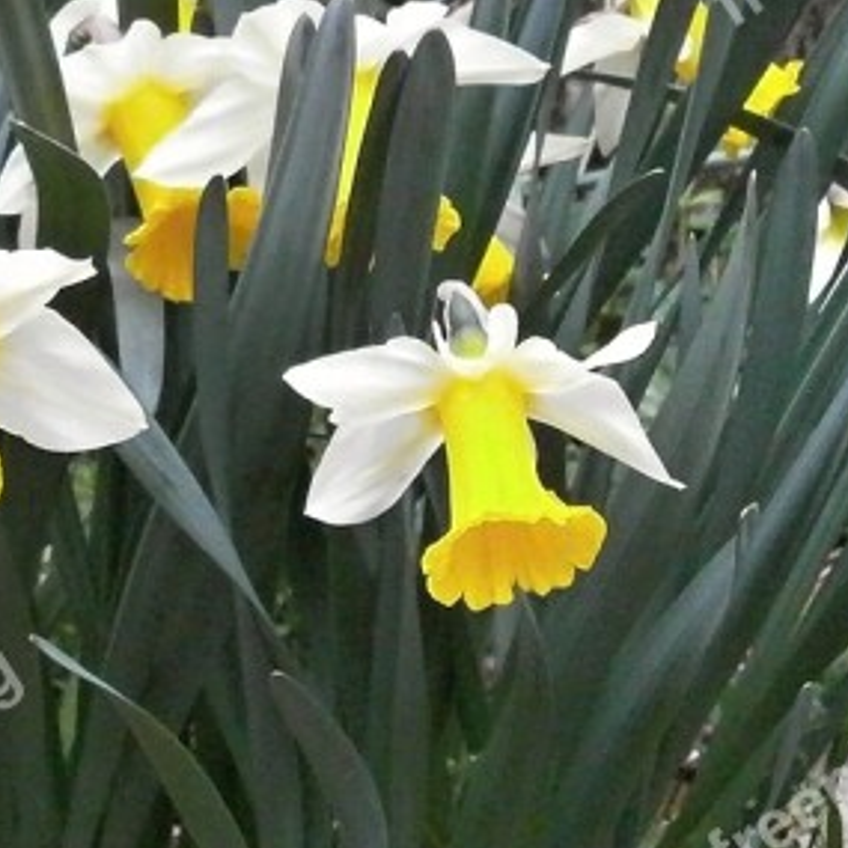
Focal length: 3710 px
The width across the yellow center of flower located at (501, 504) works out to 41 millimeters.
The white petal located at (52, 388) sits 824 millimeters from the camera.
The distance from the white petal located at (52, 388) to the yellow center of flower located at (501, 504) is 102 millimeters.
